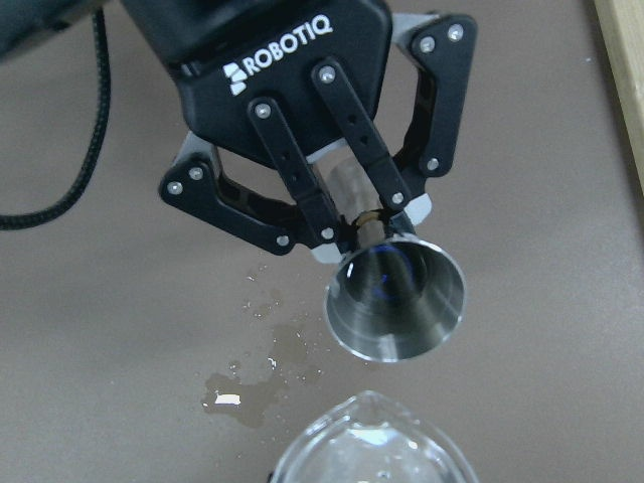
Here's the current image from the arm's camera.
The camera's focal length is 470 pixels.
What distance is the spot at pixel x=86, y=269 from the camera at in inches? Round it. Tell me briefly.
Looking through the camera, the spot at pixel x=86, y=269 is about 13 inches away.
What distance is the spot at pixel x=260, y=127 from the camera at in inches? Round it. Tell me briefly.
Looking through the camera, the spot at pixel x=260, y=127 is about 6 inches away.
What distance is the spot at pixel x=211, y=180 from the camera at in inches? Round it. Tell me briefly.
Looking through the camera, the spot at pixel x=211, y=180 is about 6 inches away.
